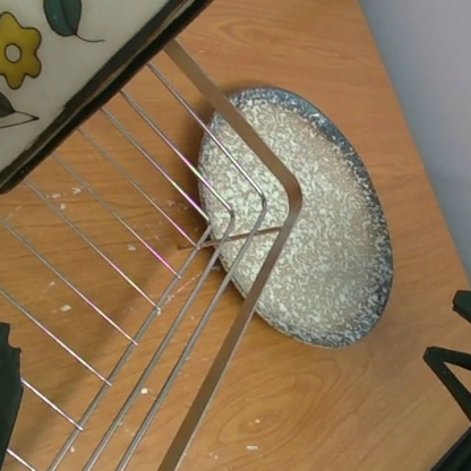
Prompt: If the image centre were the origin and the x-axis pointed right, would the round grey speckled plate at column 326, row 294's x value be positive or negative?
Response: Positive.

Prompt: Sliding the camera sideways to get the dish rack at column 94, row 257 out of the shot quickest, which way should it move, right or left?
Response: Right.

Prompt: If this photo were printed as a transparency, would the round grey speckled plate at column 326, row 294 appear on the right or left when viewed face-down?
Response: Left.

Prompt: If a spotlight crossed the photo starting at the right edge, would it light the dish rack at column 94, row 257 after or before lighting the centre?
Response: After.

